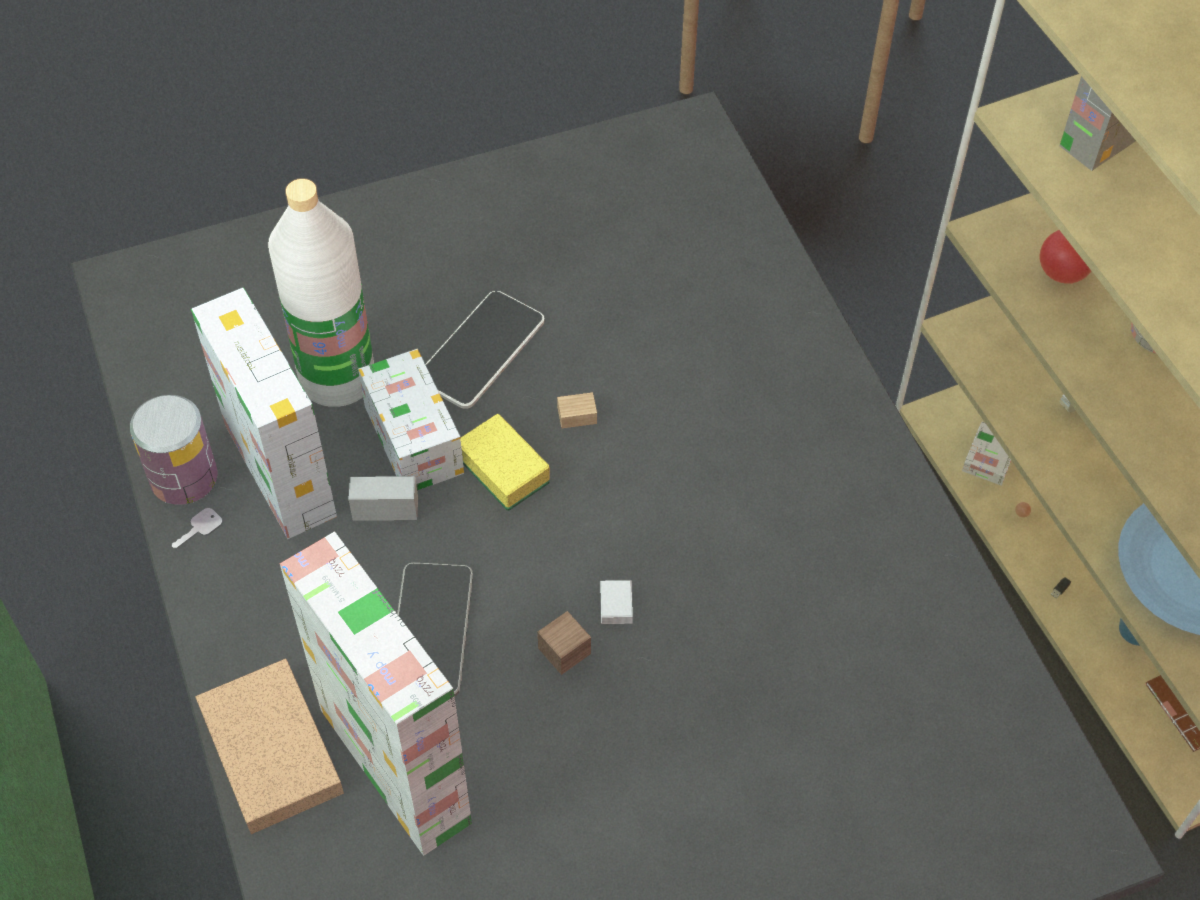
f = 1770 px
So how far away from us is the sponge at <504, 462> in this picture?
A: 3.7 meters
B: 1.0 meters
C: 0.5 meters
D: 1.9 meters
D: 1.9 meters
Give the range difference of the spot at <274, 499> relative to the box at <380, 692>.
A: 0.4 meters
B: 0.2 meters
A: 0.4 meters
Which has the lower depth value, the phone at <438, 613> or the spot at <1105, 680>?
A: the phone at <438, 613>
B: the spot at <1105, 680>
A: the phone at <438, 613>
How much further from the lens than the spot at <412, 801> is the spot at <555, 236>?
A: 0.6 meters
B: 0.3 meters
A: 0.6 meters
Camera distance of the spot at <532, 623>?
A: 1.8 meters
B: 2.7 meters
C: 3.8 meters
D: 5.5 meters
A: 1.8 meters
